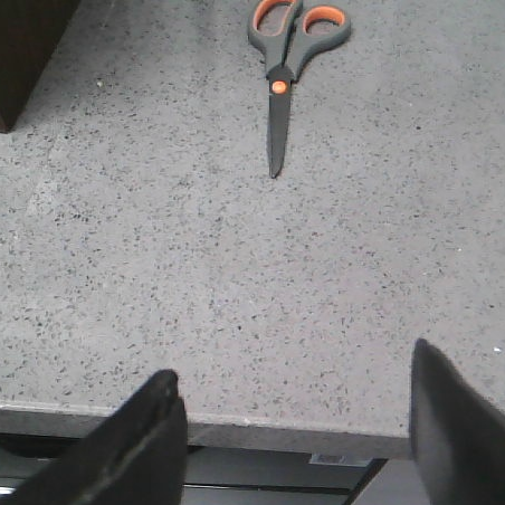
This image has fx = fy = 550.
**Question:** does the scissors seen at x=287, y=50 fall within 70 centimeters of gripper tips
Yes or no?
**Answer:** Yes

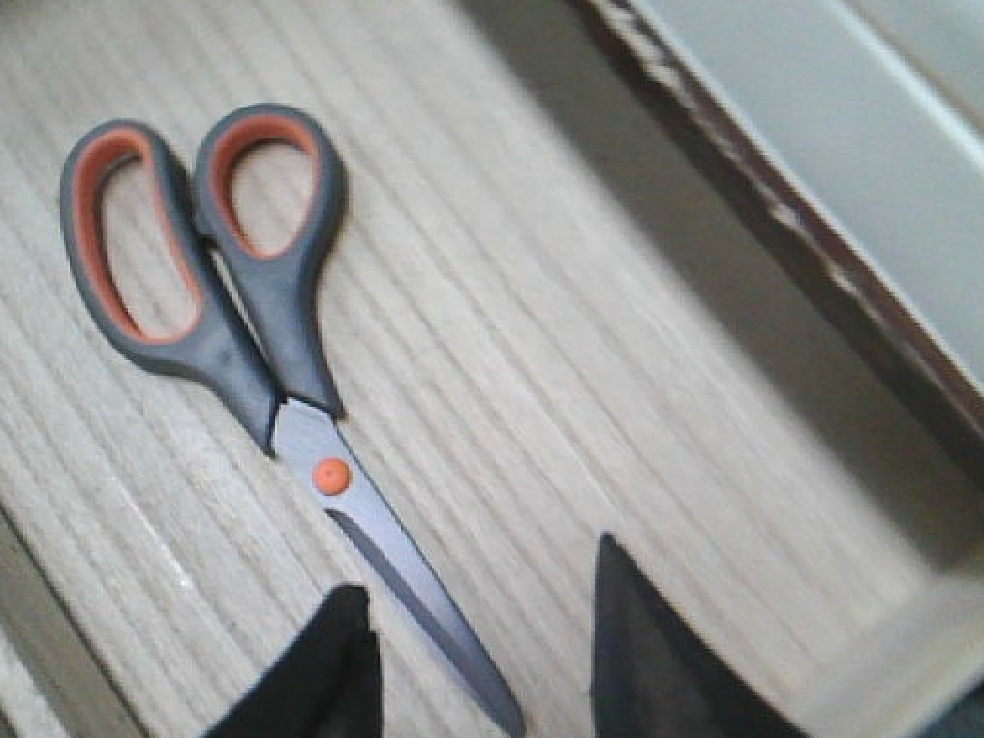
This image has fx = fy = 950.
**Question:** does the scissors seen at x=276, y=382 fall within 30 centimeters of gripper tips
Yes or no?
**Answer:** Yes

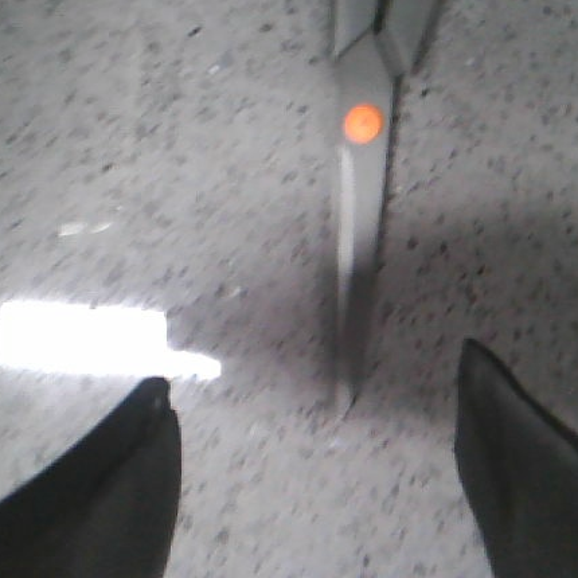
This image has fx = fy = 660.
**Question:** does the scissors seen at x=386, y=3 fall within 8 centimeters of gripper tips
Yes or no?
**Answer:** No

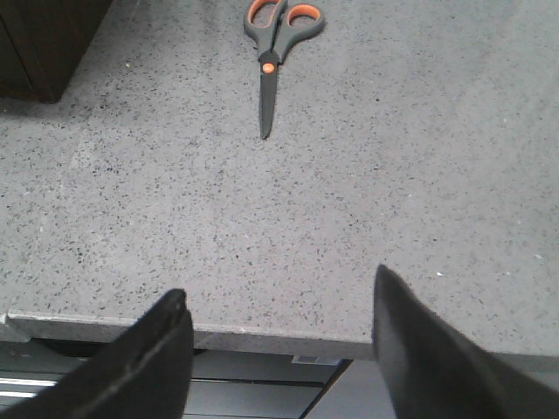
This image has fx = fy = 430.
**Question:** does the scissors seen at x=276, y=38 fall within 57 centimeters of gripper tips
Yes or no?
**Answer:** Yes

